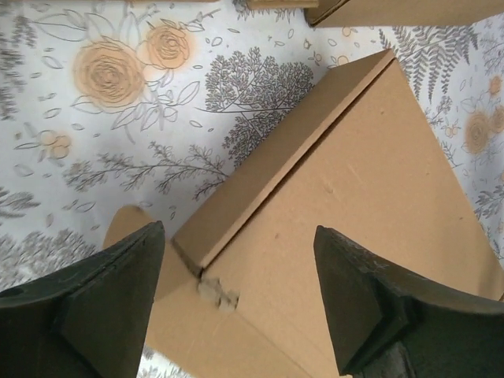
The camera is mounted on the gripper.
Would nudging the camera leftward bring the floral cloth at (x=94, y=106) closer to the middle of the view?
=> yes
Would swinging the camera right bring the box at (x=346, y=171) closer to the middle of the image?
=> yes
